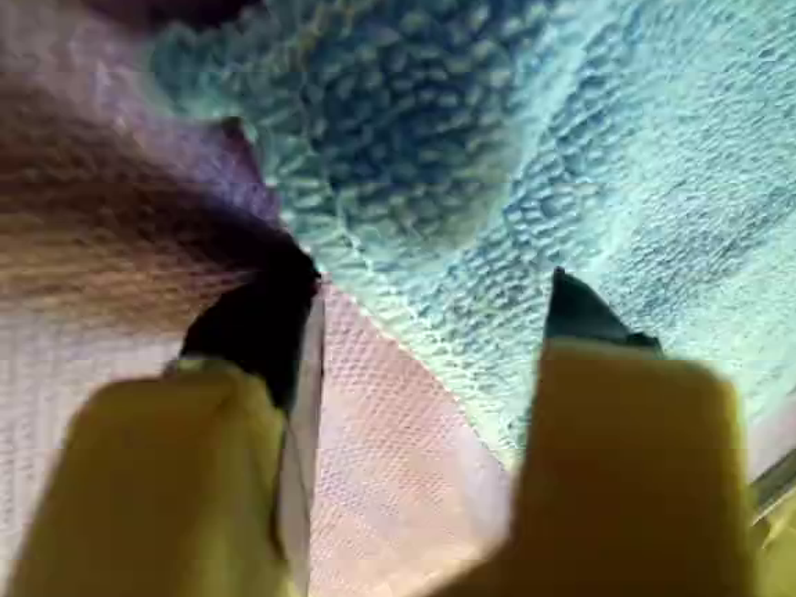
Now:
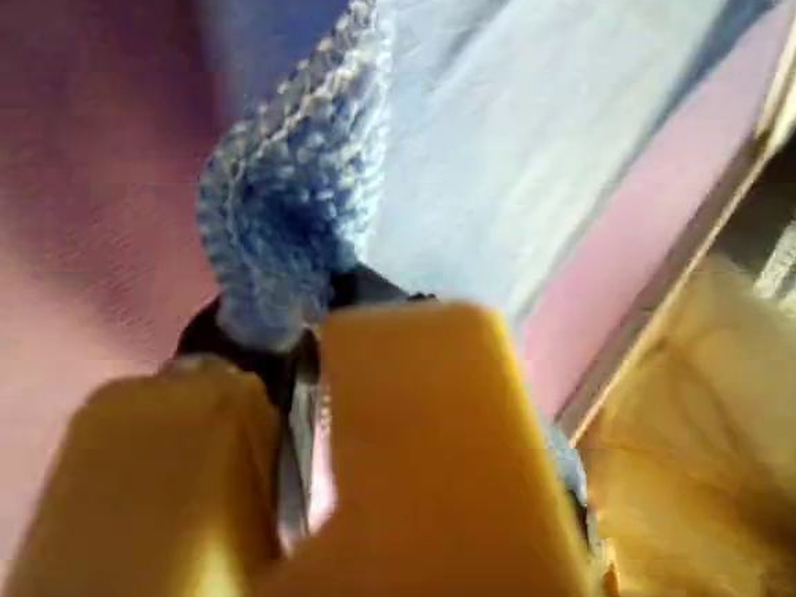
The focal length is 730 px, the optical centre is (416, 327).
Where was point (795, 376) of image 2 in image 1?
out of view
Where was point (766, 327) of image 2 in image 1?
out of view
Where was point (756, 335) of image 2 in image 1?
out of view
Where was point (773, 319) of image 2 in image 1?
out of view
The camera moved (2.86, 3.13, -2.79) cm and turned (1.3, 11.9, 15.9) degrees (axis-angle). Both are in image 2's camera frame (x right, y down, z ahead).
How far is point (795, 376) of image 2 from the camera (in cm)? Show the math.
In image 1: out of view, so can't triangulate
Depth ≈ 75.8 cm
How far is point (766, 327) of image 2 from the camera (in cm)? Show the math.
In image 1: out of view, so can't triangulate
Depth ≈ 78.9 cm
